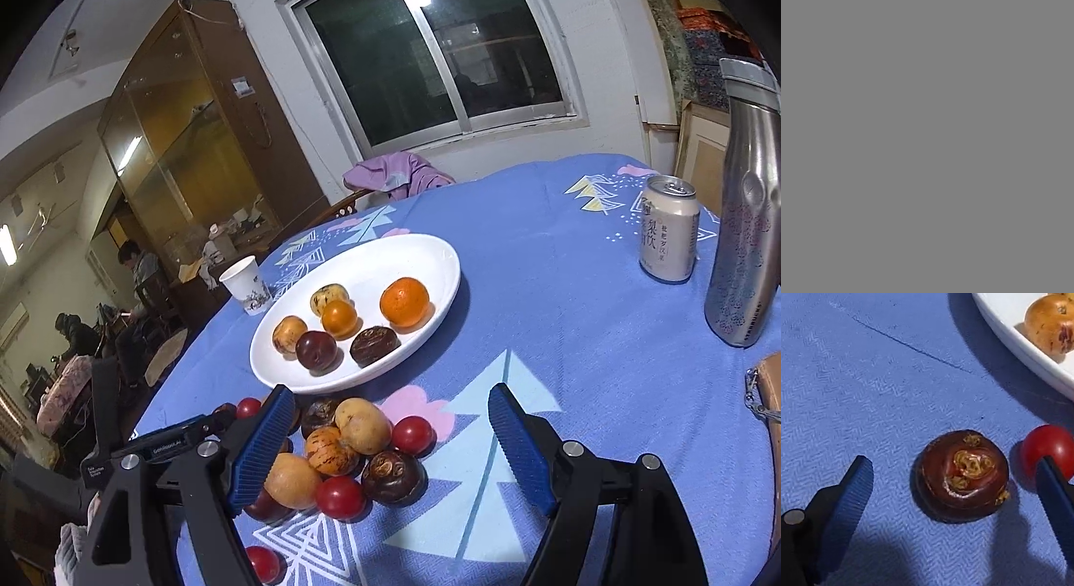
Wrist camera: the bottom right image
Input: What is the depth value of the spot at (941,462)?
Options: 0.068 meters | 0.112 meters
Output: 0.112 meters
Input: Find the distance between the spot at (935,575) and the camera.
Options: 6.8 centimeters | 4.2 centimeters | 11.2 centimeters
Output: 11.2 centimeters
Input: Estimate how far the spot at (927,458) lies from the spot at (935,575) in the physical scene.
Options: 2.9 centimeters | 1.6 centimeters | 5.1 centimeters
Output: 5.1 centimeters
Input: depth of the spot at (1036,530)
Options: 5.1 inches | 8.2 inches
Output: 5.1 inches
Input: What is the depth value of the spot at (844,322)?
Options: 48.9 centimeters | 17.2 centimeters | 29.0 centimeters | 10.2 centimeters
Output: 17.2 centimeters
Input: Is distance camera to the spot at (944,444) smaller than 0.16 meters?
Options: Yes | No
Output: Yes
